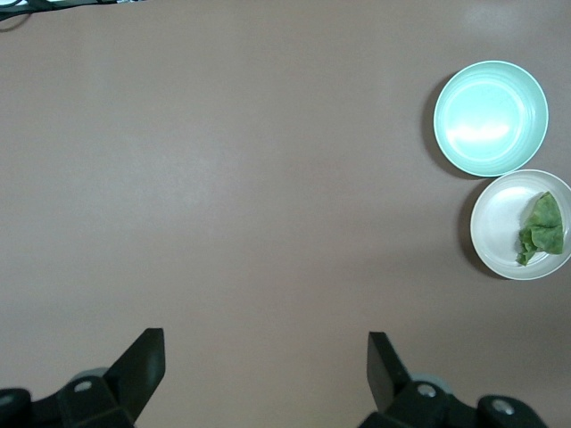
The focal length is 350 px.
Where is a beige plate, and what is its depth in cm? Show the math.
Location: (500, 222)
Edges: (520, 170), (520, 280)
Span in the image = 280 - 170 = 110 px
Actual span: about 19.7 cm
Depth = focal length * actual span / span in the image = 350 * 19.7 / 110 = 62.7 cm
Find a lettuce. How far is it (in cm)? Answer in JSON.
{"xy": [542, 230], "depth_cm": 60.5}
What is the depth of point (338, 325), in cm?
64.8
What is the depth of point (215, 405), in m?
0.660
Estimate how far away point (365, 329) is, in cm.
64.8
